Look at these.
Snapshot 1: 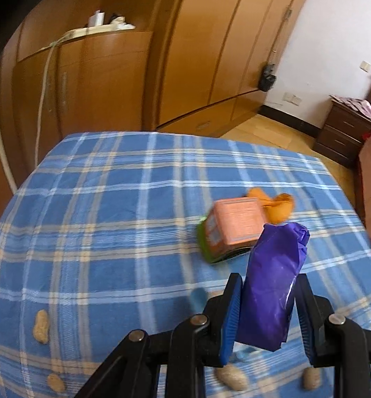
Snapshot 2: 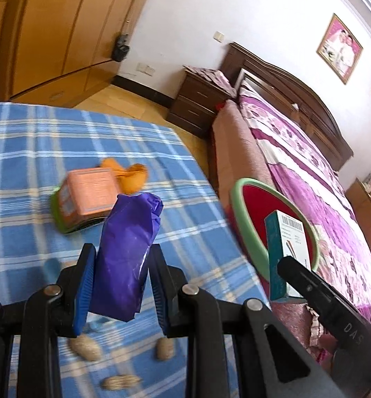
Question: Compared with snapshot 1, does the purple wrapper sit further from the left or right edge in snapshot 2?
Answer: right

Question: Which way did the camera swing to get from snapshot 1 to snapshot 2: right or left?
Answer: right

